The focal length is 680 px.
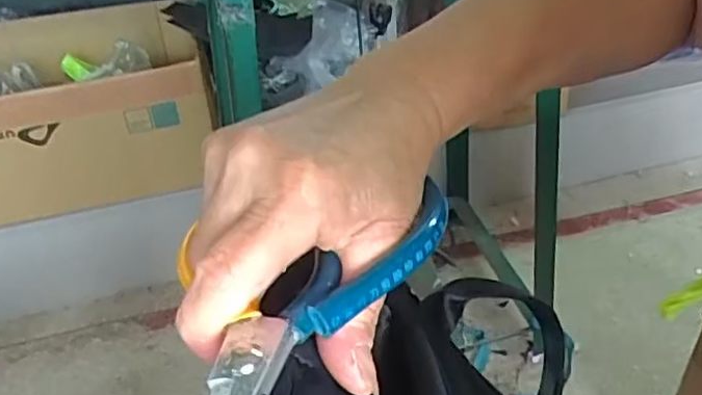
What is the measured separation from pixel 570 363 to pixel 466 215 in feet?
1.33

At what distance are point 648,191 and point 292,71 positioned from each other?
0.86 meters

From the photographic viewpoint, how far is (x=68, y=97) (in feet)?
3.67

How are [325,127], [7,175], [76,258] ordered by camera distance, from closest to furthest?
[325,127], [7,175], [76,258]

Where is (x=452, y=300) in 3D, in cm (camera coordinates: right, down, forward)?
(4.8, 4.8, 31.8)

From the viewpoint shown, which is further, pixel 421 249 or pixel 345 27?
pixel 345 27

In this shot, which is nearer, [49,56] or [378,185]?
[378,185]

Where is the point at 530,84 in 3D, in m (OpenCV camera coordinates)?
(0.079, -0.050, 0.297)

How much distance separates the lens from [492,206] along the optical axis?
1573 mm

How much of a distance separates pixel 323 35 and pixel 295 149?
3.602 feet

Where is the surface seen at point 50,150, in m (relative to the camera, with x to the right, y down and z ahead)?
(-0.517, -0.082, 1.169)

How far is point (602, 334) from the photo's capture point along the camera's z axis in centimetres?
125.2

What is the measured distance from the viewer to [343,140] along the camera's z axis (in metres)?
0.22

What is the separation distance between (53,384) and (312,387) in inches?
45.12

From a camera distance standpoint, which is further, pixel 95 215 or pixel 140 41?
pixel 140 41

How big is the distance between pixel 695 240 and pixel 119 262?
3.920 feet

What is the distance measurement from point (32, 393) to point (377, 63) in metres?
1.16

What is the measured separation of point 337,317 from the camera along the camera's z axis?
204mm

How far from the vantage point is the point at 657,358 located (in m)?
1.20

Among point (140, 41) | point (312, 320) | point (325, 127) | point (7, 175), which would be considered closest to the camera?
point (312, 320)

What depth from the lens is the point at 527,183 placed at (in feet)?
5.06

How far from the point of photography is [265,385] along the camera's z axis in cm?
18.6

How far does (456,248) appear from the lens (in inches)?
57.34
